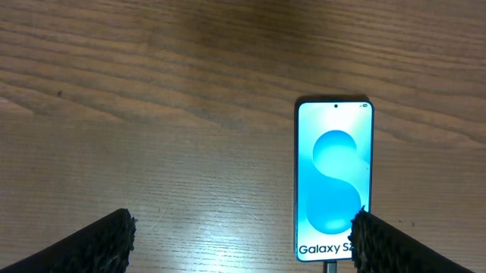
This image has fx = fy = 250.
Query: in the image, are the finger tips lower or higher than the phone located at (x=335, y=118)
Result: lower
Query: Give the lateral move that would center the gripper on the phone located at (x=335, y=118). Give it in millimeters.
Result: right by 84 mm
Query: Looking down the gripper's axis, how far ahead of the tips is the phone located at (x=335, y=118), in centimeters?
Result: around 14.3 cm
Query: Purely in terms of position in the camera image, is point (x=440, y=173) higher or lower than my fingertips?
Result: higher
